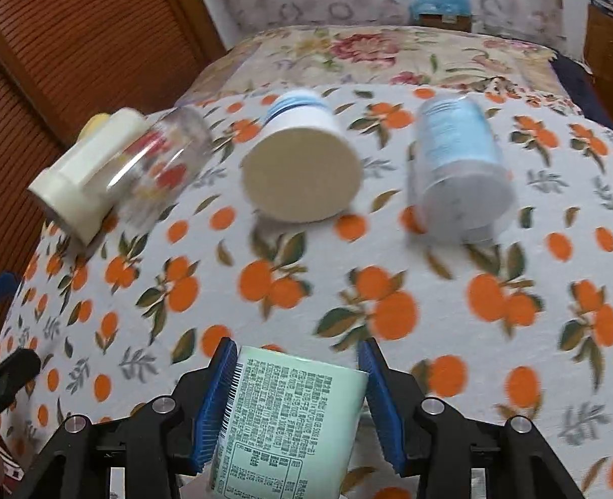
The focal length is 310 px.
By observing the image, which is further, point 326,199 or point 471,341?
point 326,199

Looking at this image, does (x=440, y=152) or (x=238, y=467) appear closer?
(x=238, y=467)

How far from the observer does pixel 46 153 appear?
0.630 metres

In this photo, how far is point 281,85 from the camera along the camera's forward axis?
32.42 inches

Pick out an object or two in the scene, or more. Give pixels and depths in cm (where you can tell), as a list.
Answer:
- orange-print tablecloth [451, 313]: 15.1 cm
- wooden panel wall [23, 56]
- pale green cup [285, 439]: 8.5 cm

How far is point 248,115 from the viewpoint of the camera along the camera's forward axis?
30.4 cm

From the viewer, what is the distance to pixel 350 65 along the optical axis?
0.877m

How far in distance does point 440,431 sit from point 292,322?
11.5 cm

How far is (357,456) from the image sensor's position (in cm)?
12.3

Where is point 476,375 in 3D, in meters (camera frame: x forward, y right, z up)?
(0.129, 0.086, -0.062)

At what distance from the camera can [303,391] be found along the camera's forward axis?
0.093m

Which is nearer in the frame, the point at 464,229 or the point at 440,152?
the point at 440,152

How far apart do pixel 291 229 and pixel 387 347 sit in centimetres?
9.9

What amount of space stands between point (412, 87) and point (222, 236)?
231 mm

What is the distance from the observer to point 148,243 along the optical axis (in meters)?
0.237

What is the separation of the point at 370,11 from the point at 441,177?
6.654 ft

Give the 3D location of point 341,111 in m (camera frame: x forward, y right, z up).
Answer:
(0.266, 0.033, 0.128)

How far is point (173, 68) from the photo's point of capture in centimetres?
99.6
